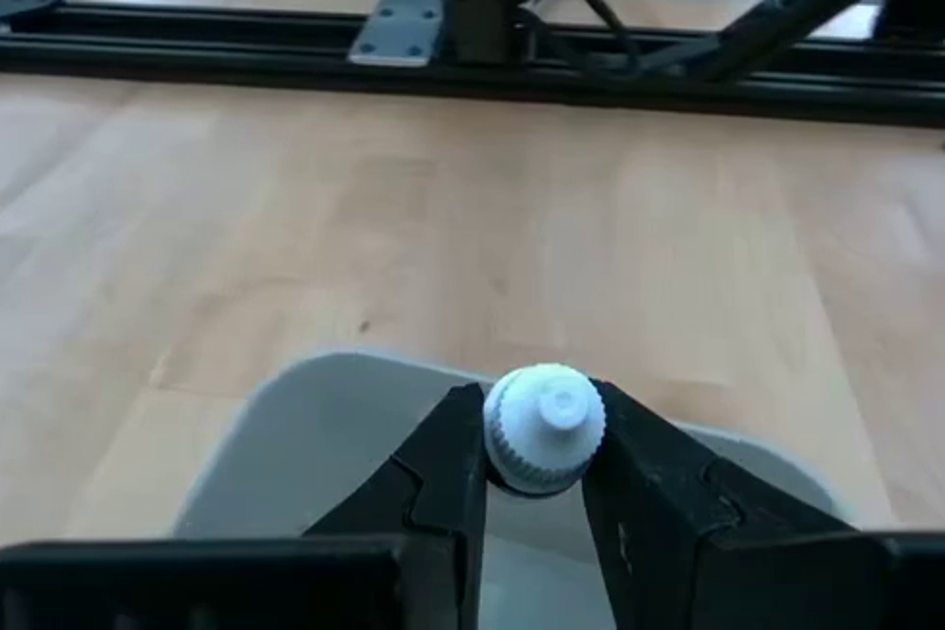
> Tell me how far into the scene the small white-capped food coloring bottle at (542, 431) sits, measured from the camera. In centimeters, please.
Roughly 8.2 cm.
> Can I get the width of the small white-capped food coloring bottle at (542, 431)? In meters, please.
Somewhere near 0.017 m.
